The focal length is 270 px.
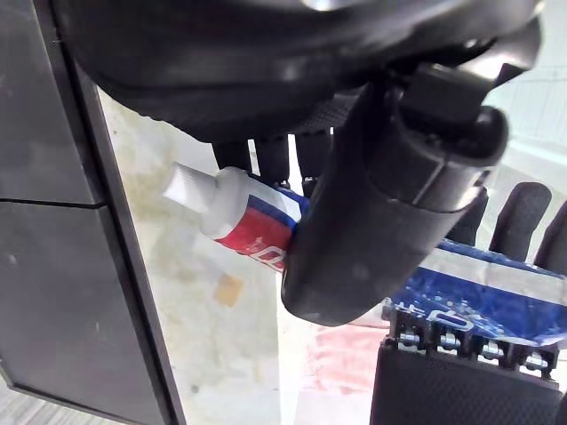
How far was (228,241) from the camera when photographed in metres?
0.087

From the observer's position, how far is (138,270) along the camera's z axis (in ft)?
0.961

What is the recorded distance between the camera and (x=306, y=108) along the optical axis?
67 mm

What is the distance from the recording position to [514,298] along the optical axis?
0.087 metres

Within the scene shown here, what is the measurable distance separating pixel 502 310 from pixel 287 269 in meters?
0.076

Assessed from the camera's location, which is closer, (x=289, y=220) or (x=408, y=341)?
(x=289, y=220)

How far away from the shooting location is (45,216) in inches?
12.03

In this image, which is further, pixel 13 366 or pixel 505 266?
pixel 13 366

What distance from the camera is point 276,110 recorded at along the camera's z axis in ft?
0.210

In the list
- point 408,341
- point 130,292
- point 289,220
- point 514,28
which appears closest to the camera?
point 514,28

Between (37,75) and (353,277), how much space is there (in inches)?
12.76

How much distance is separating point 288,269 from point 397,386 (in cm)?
11.8

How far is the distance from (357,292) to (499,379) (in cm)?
12.4

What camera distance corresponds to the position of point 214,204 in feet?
0.282

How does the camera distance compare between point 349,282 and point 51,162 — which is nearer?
point 349,282

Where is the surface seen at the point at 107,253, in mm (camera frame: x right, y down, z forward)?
(-188, 45, 299)

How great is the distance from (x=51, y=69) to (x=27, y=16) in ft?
0.143

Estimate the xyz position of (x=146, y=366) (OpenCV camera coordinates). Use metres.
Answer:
(-0.177, 0.199, 0.350)

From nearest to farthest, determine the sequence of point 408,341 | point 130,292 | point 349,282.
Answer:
point 349,282, point 408,341, point 130,292

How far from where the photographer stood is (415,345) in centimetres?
13.6

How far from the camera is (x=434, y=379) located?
0.440 feet

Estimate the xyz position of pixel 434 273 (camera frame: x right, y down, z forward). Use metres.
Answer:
(0.053, 0.021, 0.091)

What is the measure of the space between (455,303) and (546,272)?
0.033 meters
